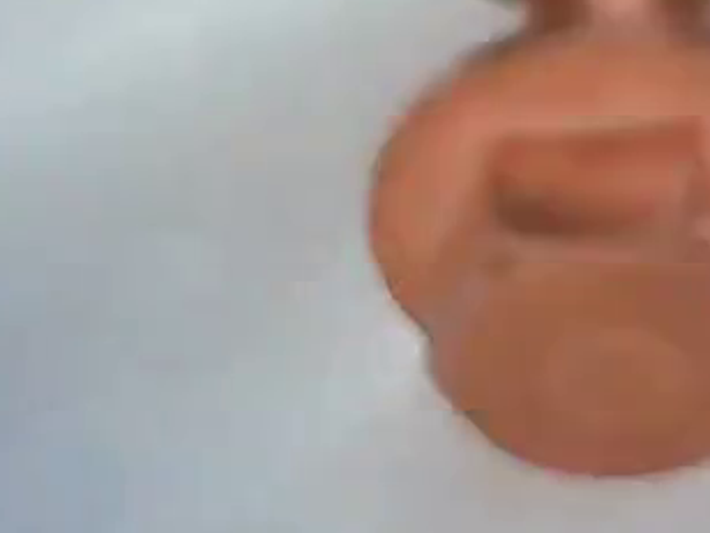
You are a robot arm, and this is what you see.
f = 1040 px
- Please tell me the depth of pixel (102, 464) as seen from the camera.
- 0.200 metres or so.
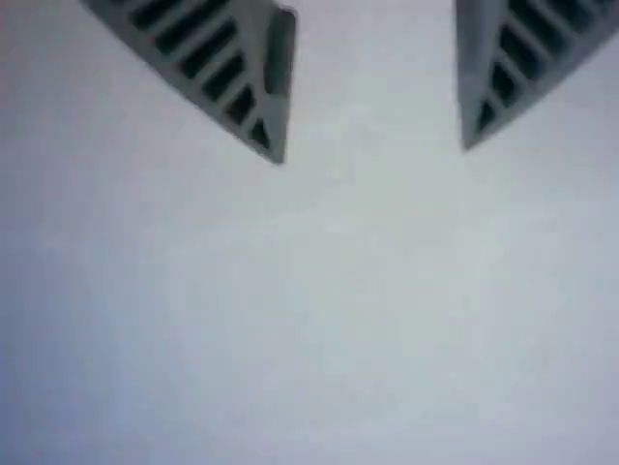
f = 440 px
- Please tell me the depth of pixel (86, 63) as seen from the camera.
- 0.228 metres or so.
